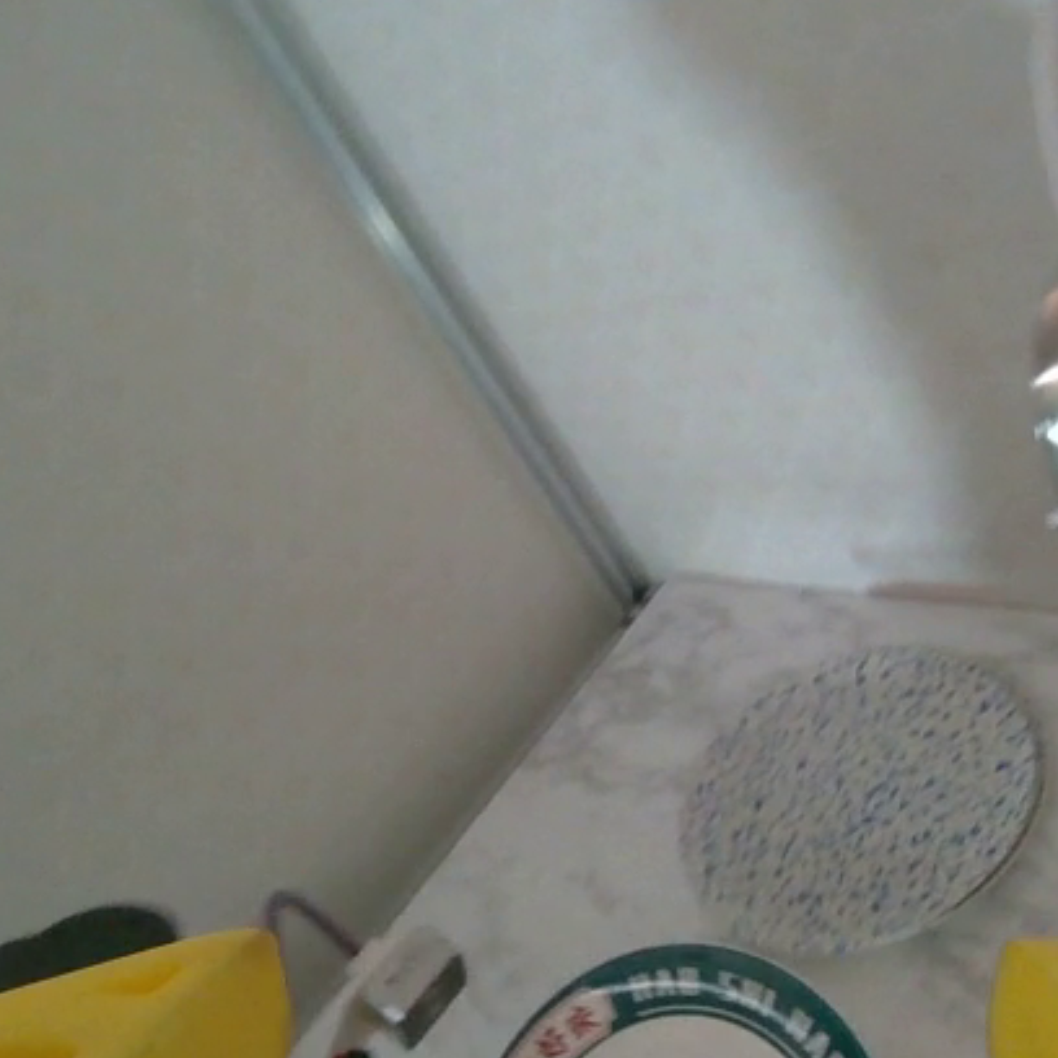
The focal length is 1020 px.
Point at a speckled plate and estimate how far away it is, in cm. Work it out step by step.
Pixel: (872, 789)
Edges: (695, 886), (1029, 719)
Apparent span = √((1029 - 695)² + (886 - 719)²) = 373 px
Actual span ≈ 24.9 cm
Distance = focal length × actual span / apparent span = 1020 × 24.9 / 373 = 68.1 cm
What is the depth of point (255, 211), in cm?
81.3
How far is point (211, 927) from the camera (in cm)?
82.5
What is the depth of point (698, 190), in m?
0.660
